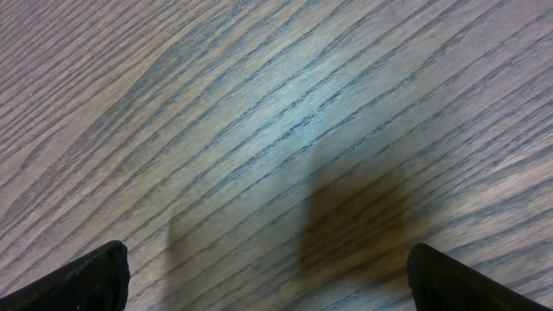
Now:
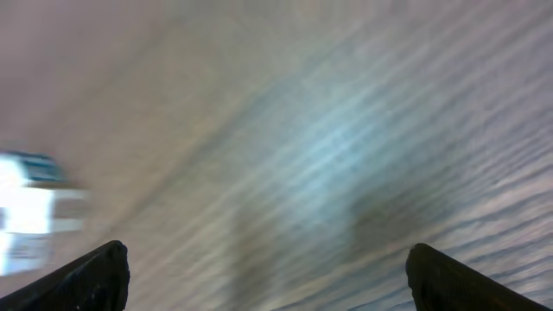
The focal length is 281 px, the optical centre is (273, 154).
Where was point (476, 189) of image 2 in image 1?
[471, 173]
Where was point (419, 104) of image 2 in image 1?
[395, 56]
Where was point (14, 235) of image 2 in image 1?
out of view
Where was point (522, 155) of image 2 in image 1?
[532, 125]
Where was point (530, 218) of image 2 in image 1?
[542, 210]
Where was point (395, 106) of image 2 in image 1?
[363, 61]
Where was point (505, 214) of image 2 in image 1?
[510, 206]
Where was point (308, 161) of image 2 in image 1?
[245, 141]
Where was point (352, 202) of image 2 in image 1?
[307, 196]
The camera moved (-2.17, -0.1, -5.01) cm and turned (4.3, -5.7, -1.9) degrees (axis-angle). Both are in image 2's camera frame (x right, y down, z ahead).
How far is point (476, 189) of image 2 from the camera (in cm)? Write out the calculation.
Match in image 1: (471, 173)
Lens distortion: small
With the camera's turn undone = (471, 173) rotated by (-4.3, 5.7, 1.9) degrees = (517, 204)
Parallax in x = 517 - 476 = 41 px
Pixels from centre = 517 - 273 = 244 px
Depth = (focal length * move right - pixels from centre * move ahead) / parallax = (281 * (-2.17) - 244 * (-5.01)) / 41 = (-609.77 - (-1222.44)) / 41 = 612.67 / 41 = 14.9 cm
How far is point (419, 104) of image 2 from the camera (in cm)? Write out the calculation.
Match in image 1: (395, 56)
Lens distortion: small
With the camera's turn undone = (395, 56) rotated by (-4.3, 5.7, 1.9) degrees = (430, 79)
Parallax in y = 79 - 104 = -25 px
Pixels from centre = 79 - 154 = -75 px
Depth = (focal length * move down - pixels from centre * move ahead) / parallax = (281 * (-0.1) - (-75) * (-5.01)) / (-25) = (-28.1 - 375.75) / (-25) = -403.85 / (-25) = 16.2 cm
